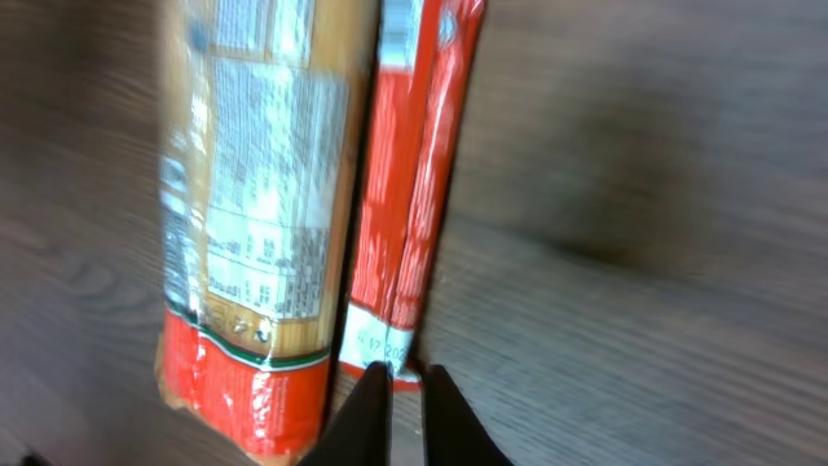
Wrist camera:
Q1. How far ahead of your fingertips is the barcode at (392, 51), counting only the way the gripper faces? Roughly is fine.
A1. about 6 centimetres

